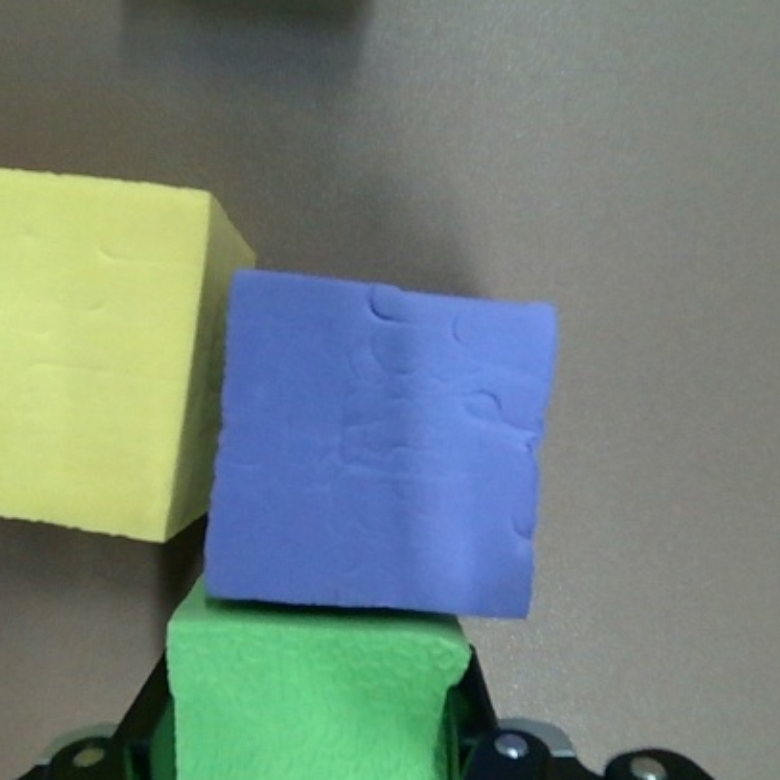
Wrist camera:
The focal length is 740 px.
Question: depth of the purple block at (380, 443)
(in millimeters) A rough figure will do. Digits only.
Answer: 132

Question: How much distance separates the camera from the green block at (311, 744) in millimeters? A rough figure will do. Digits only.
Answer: 131

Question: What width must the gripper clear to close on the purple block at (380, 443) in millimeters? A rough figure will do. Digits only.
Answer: 57

